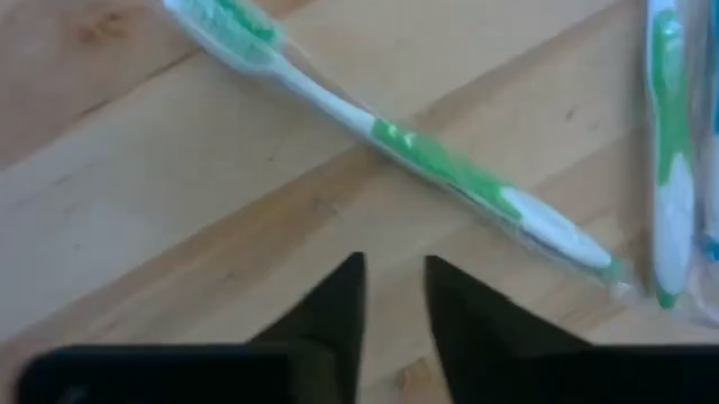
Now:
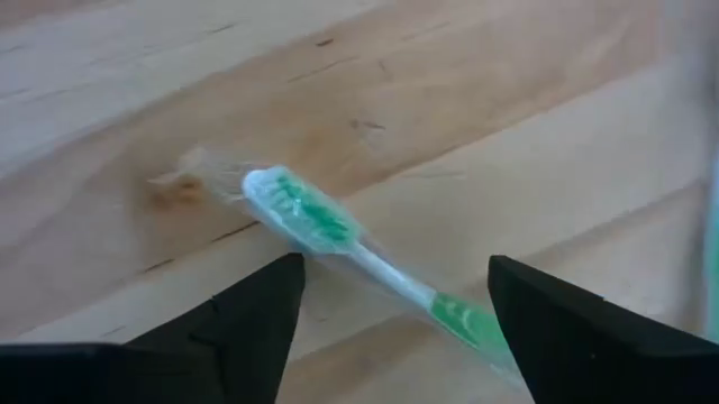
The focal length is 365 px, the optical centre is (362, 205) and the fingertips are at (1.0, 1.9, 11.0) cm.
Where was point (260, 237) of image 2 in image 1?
[202, 69]
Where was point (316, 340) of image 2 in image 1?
[262, 185]
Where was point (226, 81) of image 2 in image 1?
out of view
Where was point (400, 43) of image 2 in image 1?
out of view
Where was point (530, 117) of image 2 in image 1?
out of view
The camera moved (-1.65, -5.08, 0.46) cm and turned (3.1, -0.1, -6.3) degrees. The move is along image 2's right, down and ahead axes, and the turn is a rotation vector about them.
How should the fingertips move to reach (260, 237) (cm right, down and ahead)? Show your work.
In image 1: (202, 69)
Lens distortion: small
Without the rotation = (202, 69) rotated by (-3.1, 0.1, 6.3) degrees = (220, 75)
Shift in y = 75 - 237 = -162 px
Pixels from centre = 75 - 205 = -130 px
Depth = (focal length * move down - pixels from centre * move ahead) / shift = (365 * (-5.08) - (-130) * 0.46) / (-162) = (-1854.2 - (-59.8)) / (-162) = -1794.4 / (-162) = 11.1 cm
Right of the camera = (x - centre x) * depth / focal length = (260 - 362) * 11.1 / 365 = -3.1 cm
Down from the camera = (y - centre y) * depth / focal length = (237 - 205) * 11.1 / 365 = 1.0 cm
From the fingertips = (right, down, depth) - fingertips = (-3.1, 1.0, 11.1) - (1.0, 1.9, 11.0) = (-4.1, -0.9, 0.1) cm
Between the fingers? maybe
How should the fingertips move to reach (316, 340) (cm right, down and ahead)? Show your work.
In image 1: (262, 185)
Lens distortion: small
Without the rotation = (262, 185) rotated by (-3.1, 0.1, 6.3) degrees = (265, 194)
Shift in y = 194 - 340 = -146 px
Pixels from centre = 194 - 205 = -11 px
Depth = (focal length * move down - pixels from centre * move ahead) / shift = (365 * (-5.08) - (-11) * 0.46) / (-146) = (-1854.2 - (-5.06)) / (-146) = -1849.14 / (-146) = 12.7 cm
Right of the camera = (x - centre x) * depth / focal length = (316 - 362) * 12.7 / 365 = -1.6 cm
Down from the camera = (y - centre y) * depth / focal length = (340 - 205) * 12.7 / 365 = 4.7 cm
From the fingertips = (right, down, depth) - fingertips = (-1.6, 4.7, 12.7) - (1.0, 1.9, 11.0) = (-2.6, 2.8, 1.7) cm
Between the fingers? no
